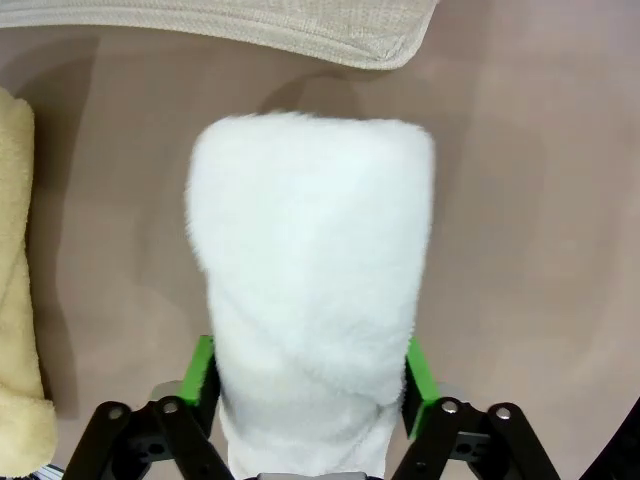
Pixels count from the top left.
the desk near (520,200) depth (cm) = 15
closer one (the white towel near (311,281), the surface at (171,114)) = white towel near (311,281)
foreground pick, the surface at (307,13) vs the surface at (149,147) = surface at (307,13)
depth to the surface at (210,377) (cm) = 11
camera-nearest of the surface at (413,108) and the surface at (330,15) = surface at (330,15)
